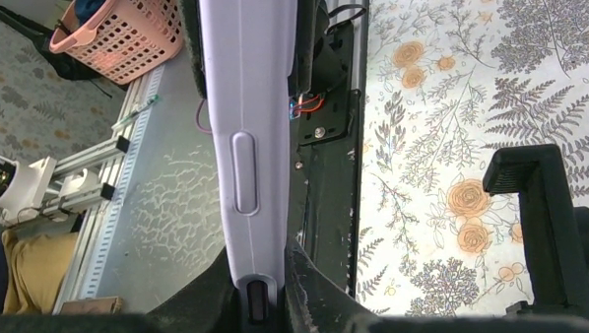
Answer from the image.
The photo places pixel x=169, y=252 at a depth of 62 cm.
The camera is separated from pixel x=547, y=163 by 17 cm.
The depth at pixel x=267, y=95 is 7 cm.
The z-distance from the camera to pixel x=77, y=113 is 215 cm.
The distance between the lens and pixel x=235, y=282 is 10 cm.
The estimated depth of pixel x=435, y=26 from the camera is 55 cm.
